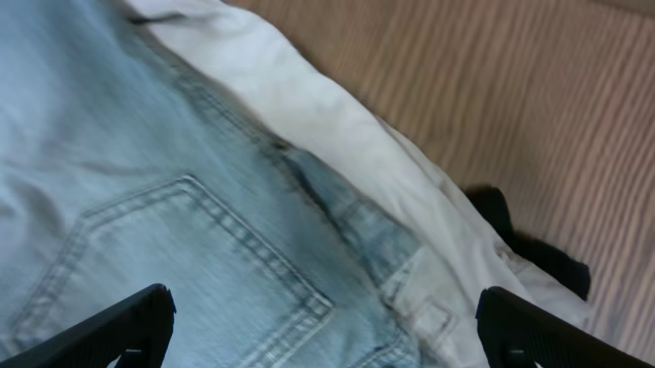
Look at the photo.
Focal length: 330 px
How far does the camera sit from the point at 158,66? A rough figure will do.

8 in

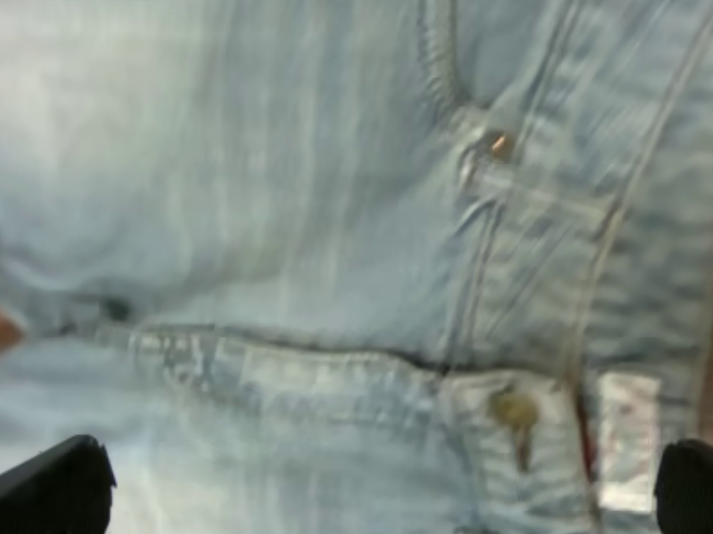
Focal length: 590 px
How far does the camera sit from the waistband button @ 513,410? A rough figure will do.

9 in

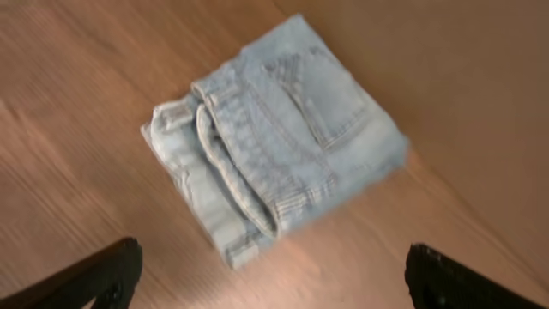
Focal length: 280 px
How far does the camera sit from the point at 36,159? A rough figure will do.

11 in

